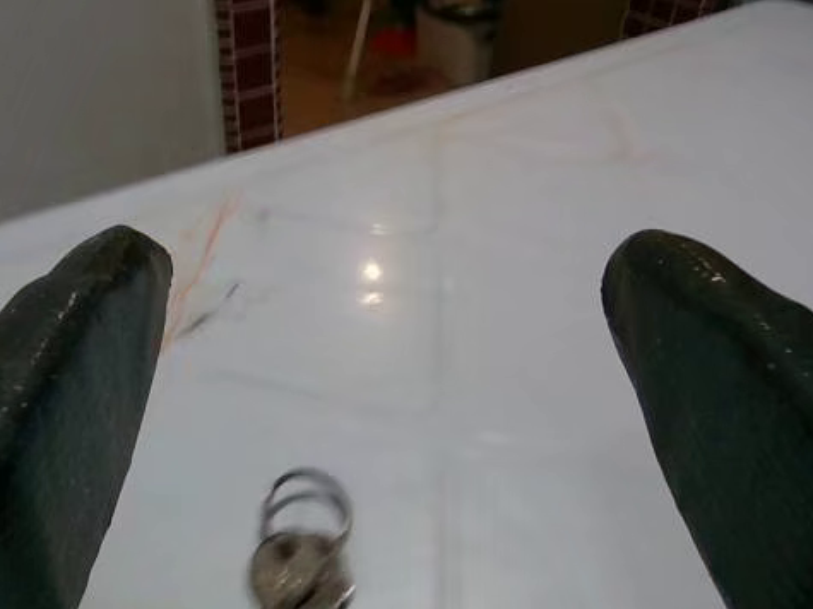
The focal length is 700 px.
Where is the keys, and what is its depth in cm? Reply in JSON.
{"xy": [293, 572], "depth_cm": 20.0}
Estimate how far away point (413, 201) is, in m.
0.369
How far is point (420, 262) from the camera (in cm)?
32.6
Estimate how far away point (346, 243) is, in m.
0.339
